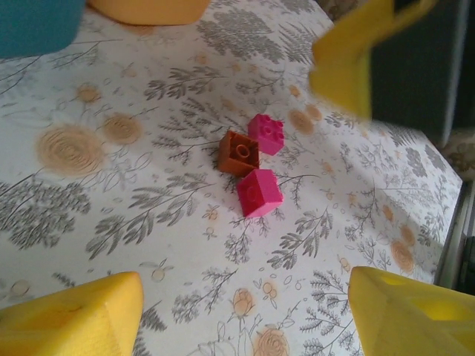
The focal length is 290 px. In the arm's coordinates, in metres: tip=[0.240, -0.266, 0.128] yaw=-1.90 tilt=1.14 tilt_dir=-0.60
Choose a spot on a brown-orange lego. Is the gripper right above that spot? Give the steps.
Brown-orange lego: at (238, 159)
Going straight down, the gripper lands at: (151, 328)
Offset right in the image ≈ 0.048 m
Offset up in the image ≈ 0.133 m
Image right, in the arm's axes = (cos(yaw), sin(yaw)) = (cos(-1.90), sin(-1.90)) = (-0.323, -0.946)
Image up, in the arm's axes = (-sin(yaw), cos(yaw)) = (0.946, -0.323)
Move = offset right · image right + offset up · image up = 0.048 · (-0.323, -0.946) + 0.133 · (0.946, -0.323) = (0.110, -0.088) m
New position = tip + move = (0.240, -0.266) + (0.110, -0.088) = (0.350, -0.354) m
Length of the move = √(0.110² + (-0.088)²) = 0.141 m
Lined up (within 0.02 m)? 0.141 ≥ 0.02, so no
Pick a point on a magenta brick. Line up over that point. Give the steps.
Magenta brick: at (260, 194)
Going straight down, the gripper lands at: (151, 328)
Offset right in the image ≈ 0.063 m
Offset up in the image ≈ 0.098 m
Image right, in the arm's axes = (cos(yaw), sin(yaw)) = (cos(-1.90), sin(-1.90)) = (-0.323, -0.946)
Image up, in the arm's axes = (-sin(yaw), cos(yaw)) = (0.946, -0.323)
Move = offset right · image right + offset up · image up = 0.063 · (-0.323, -0.946) + 0.098 · (0.946, -0.323) = (0.072, -0.091) m
New position = tip + move = (0.240, -0.266) + (0.072, -0.091) = (0.312, -0.357) m
Length of the move = √(0.072² + (-0.091)²) = 0.116 m
Lined up before the move (within 0.02 m)? 0.116 ≥ 0.02, so no
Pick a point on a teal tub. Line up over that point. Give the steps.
Teal tub: at (35, 26)
Going straight down, the gripper lands at: (151, 328)
Offset right in the image ≈ -0.118 m
Offset up in the image ≈ 0.165 m
Image right, in the arm's axes = (cos(yaw), sin(yaw)) = (cos(-1.90), sin(-1.90)) = (-0.323, -0.946)
Image up, in the arm's axes = (-sin(yaw), cos(yaw)) = (0.946, -0.323)
Move = offset right · image right + offset up · image up = -0.118 · (-0.323, -0.946) + 0.165 · (0.946, -0.323) = (0.194, 0.058) m
New position = tip + move = (0.240, -0.266) + (0.194, 0.058) = (0.434, -0.208) m
Length of the move = √(0.194² + 0.058²) = 0.202 m
Lined up before the move (within 0.02 m)? 0.202 ≥ 0.02, so no
